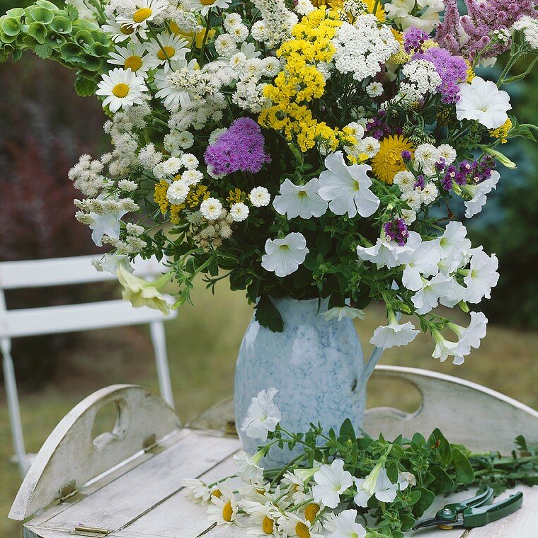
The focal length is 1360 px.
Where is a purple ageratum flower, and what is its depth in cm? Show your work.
Position in the image: (237, 149)
Endpoints: (209, 166), (261, 134)
Size in the image = √((261 − 209)² + (166 − 134)²) = 61 px
True size ≈ 7.3 cm
Depth = focal length × true size ÷ size in the image = 1360 × 7.3 ÷ 61 = 162.8 cm
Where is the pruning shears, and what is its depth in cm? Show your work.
Position in the image: (472, 512)
Endpoints: (413, 527), (522, 500)
Size in the image = √((522 − 413)² + (527 − 500)²) = 112 px
True size ≈ 14.4 cm
Depth = focal length × true size ÷ size in the image = 1360 × 14.4 ÷ 112 = 174.9 cm
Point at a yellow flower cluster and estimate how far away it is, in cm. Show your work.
Position in the image: (302, 81)
Endpoints: (291, 139), (318, 8)
Size in the image = √((318 − 291)² + (139 − 8)²) = 134 px
True size ≈ 15.7 cm
Depth = focal length × true size ÷ size in the image = 1360 × 15.7 ÷ 134 = 159.3 cm
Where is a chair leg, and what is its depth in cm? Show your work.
Position in the image: (13, 405)
Endpoints: (4, 338), (24, 475)
Size in the image = √((24 − 4)² + (475 − 338)²) = 138 px
True size ≈ 25.0 cm
Depth = focal length × true size ÷ size in the image = 1360 × 25.0 ÷ 138 = 246.4 cm
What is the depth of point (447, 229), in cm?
165.4
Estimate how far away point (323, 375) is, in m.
1.77
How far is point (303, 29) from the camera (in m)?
1.61
